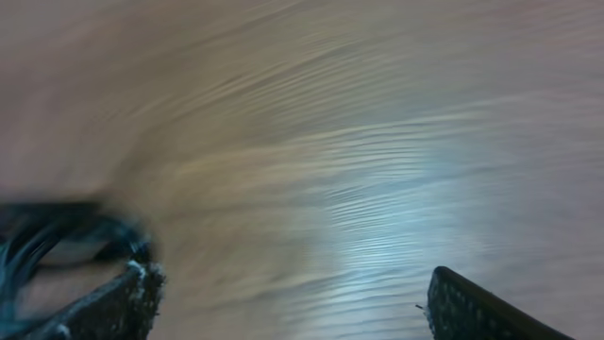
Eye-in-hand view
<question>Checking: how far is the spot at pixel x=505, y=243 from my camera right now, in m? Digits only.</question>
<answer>0.285</answer>
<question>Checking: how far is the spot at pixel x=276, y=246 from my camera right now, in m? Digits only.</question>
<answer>0.360</answer>
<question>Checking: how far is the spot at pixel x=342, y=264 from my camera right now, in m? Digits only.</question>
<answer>0.329</answer>
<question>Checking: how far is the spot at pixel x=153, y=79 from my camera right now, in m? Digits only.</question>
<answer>0.521</answer>
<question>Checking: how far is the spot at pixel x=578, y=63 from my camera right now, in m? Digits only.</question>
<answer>0.307</answer>
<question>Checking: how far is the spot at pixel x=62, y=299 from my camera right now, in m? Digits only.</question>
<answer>0.422</answer>
